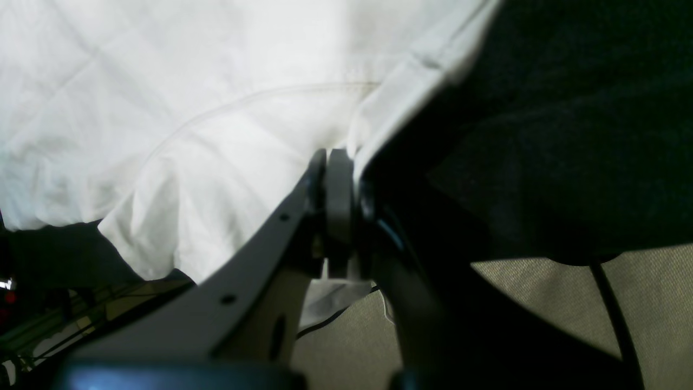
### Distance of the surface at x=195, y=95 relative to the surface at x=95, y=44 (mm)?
I'd say 84 mm.

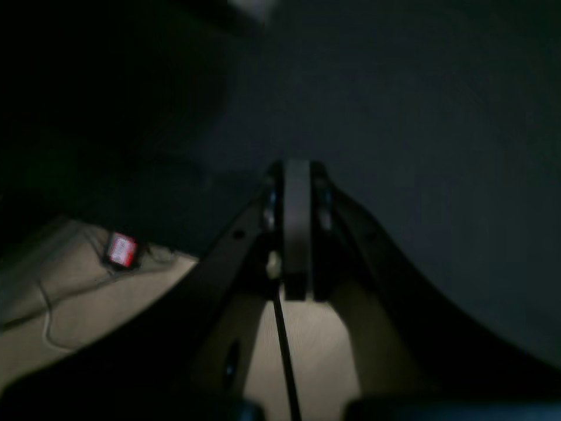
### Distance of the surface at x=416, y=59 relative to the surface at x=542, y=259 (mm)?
I'd say 193 mm.

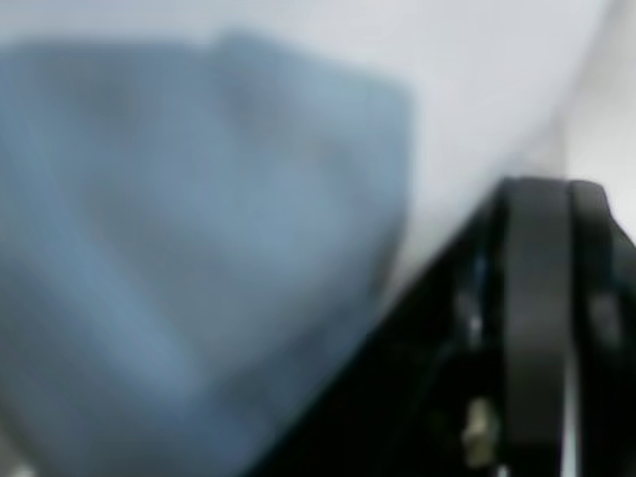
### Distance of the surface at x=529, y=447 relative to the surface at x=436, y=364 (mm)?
I'd say 17 mm.

